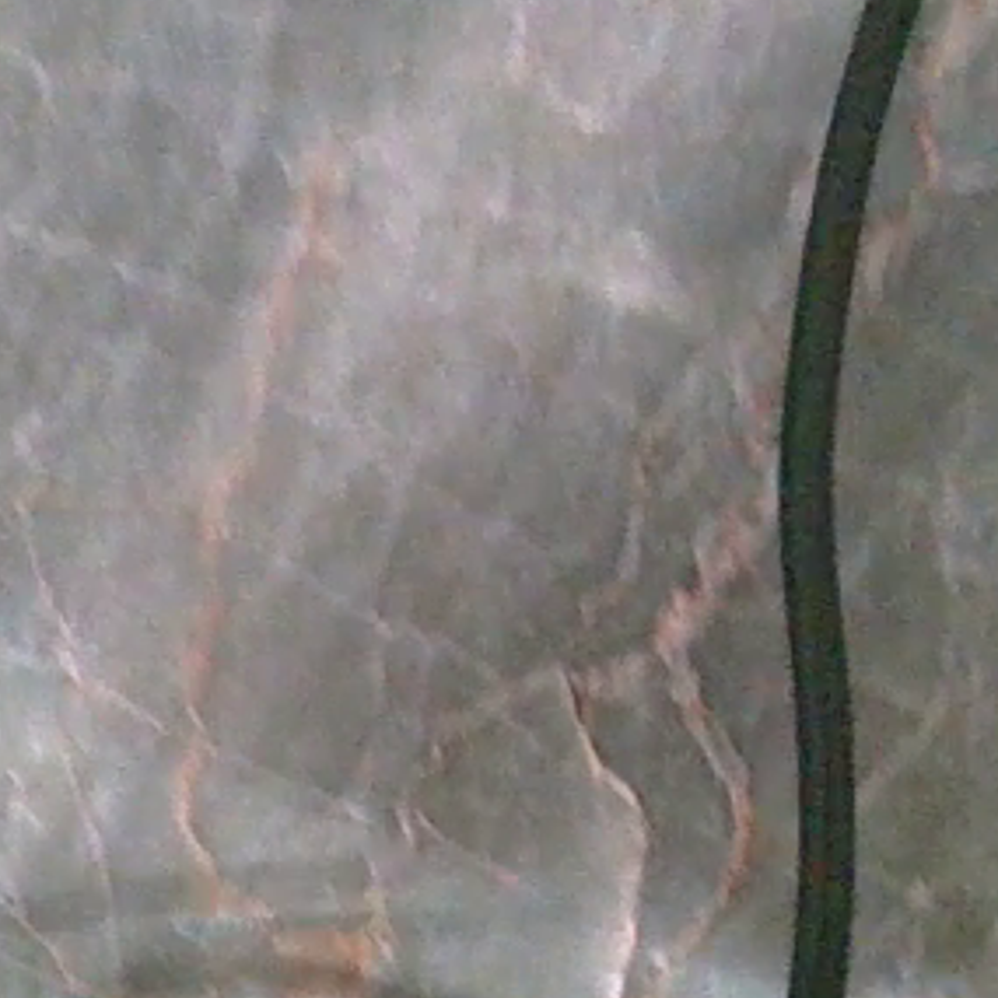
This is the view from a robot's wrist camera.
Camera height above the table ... 10.4cm
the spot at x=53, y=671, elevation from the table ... 0.0cm
